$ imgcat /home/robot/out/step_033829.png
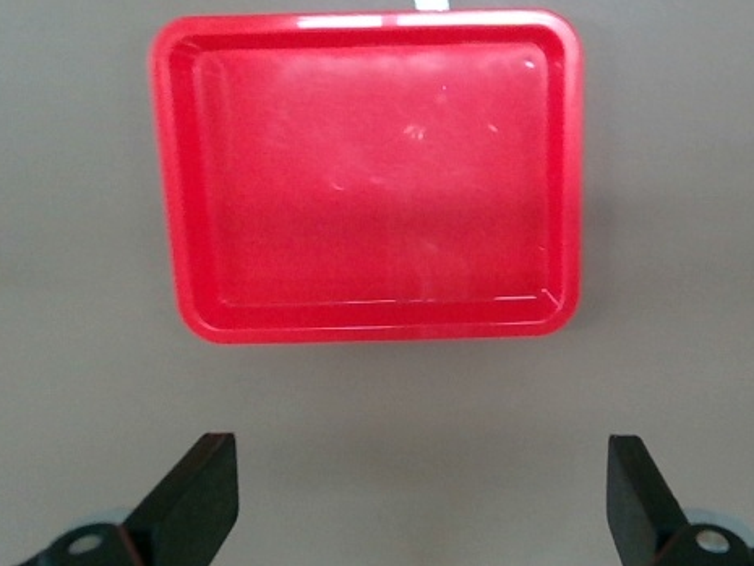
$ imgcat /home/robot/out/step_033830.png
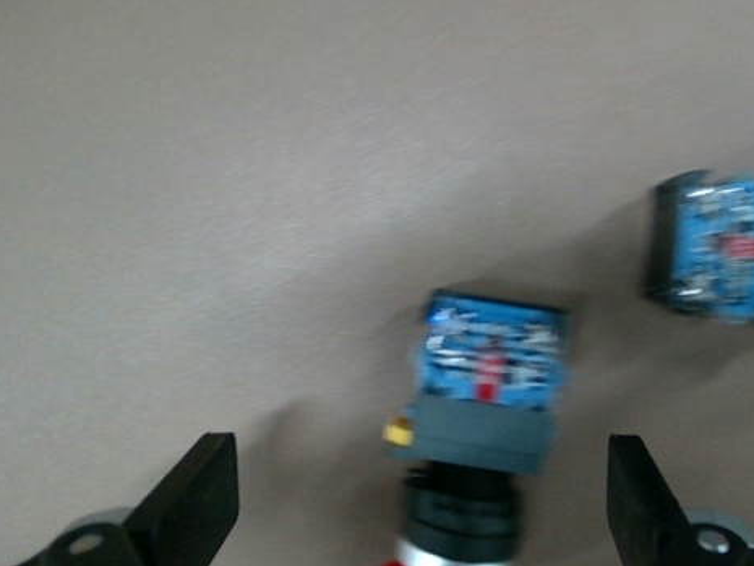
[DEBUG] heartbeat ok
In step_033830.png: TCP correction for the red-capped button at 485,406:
15 mm right, then 18 mm up
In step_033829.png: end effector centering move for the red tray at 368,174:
69 mm left, then 61 mm up
